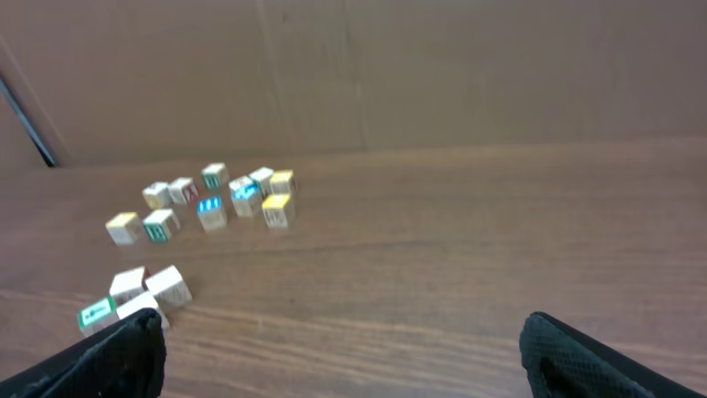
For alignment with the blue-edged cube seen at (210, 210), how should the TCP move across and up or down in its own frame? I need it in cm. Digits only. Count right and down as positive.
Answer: (-18.8, 14.2)
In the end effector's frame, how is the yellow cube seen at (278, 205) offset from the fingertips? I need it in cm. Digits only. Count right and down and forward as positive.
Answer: (-9.2, 12.5, 33.5)
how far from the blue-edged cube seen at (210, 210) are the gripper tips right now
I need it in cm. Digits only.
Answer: 42.4
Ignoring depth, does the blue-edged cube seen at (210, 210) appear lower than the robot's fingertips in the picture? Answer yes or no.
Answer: no
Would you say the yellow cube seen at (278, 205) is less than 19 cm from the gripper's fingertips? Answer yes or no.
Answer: no
